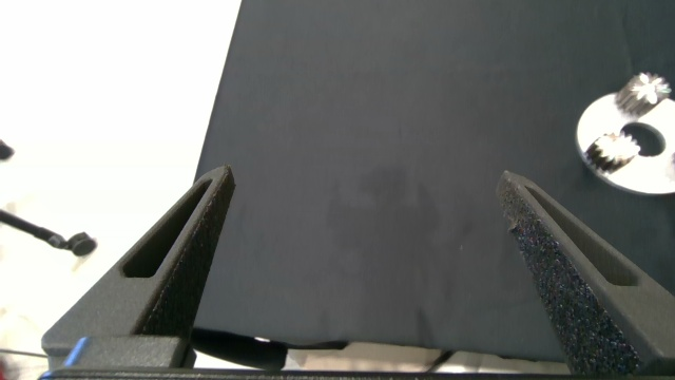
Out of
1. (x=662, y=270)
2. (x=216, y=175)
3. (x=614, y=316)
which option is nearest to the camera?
(x=614, y=316)

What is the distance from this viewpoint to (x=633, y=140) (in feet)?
1.396

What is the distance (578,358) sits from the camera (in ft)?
0.269

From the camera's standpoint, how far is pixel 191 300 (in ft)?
0.285

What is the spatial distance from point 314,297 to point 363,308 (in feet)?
0.197

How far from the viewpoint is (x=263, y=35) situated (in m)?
0.597

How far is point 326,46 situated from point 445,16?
0.661ft

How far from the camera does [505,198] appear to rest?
122mm

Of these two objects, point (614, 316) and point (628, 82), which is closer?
point (614, 316)

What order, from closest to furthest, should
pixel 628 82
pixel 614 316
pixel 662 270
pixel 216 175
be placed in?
pixel 614 316 < pixel 216 175 < pixel 662 270 < pixel 628 82

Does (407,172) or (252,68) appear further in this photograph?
(252,68)

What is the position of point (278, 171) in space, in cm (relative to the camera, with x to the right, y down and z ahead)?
(-8.3, -2.6, 48.9)

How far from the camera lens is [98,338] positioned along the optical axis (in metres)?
0.063

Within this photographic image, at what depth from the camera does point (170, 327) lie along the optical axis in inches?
2.98

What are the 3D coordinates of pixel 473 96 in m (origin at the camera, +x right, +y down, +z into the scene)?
(0.198, -0.136, 0.497)

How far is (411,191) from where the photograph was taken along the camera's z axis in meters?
0.453

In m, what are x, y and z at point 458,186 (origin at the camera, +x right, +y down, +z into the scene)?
(0.158, -0.005, 0.447)

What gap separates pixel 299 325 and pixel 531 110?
0.423 meters

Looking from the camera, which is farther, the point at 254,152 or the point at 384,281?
the point at 254,152

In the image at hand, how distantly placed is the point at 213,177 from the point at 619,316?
11.2 centimetres

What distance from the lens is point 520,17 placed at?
1.765ft

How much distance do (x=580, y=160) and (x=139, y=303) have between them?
0.514m

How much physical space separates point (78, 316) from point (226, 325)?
15.01 inches
